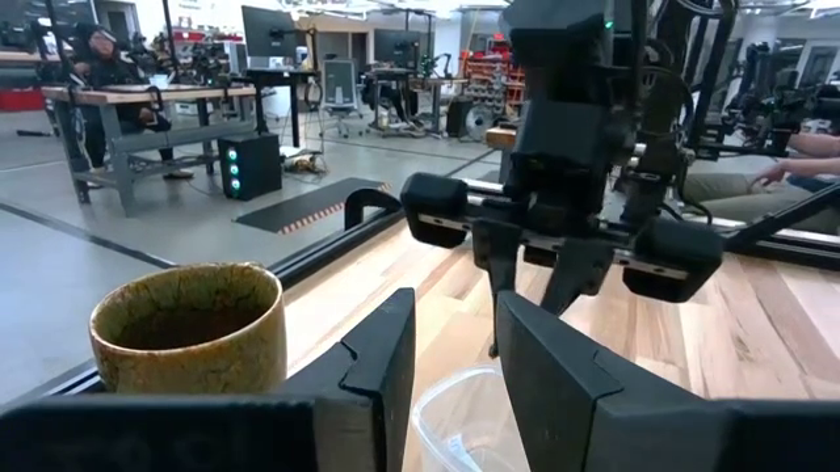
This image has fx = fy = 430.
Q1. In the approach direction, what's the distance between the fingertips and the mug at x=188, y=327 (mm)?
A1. 143

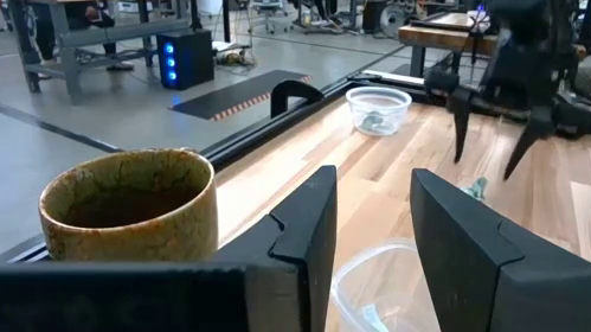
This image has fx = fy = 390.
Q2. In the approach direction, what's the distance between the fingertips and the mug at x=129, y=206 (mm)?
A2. 141

